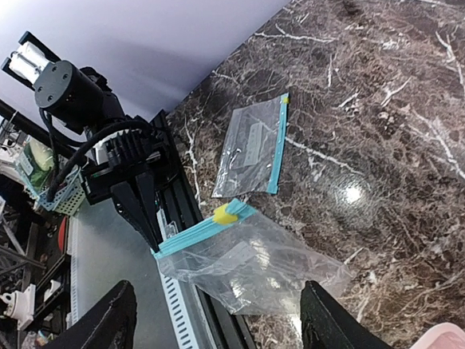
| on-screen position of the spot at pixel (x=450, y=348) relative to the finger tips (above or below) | below |
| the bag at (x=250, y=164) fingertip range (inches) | 14.9 |
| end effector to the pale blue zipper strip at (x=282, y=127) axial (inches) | 14.8 |
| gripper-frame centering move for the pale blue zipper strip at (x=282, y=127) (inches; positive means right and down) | [+4.4, +2.5] |
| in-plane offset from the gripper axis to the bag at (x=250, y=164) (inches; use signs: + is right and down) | [+2.2, +4.9] |
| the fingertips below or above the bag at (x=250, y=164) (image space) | below |
